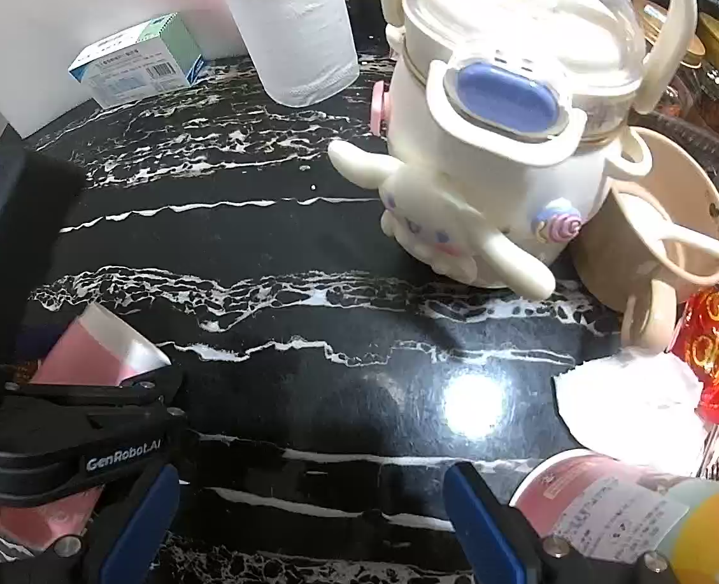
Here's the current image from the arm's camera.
1. Give the depth of the counter at (313, 312) relative to the camera.
0.219 m
2. Of the white cartoon kettle at (498, 127) and the pink cup at (90, 356), which lies nearer to the camera?
the white cartoon kettle
3. Is the point at (88, 120) further back in the scene than the point at (60, 432)? (Y/N)
Y
4. From where the camera is, is the point at (271, 67) the more distant one compared to the point at (500, 358)? (Y/N)
Y
5. what's the real distance the white cartoon kettle at (498, 127) to the counter at (313, 312)
0.151 m
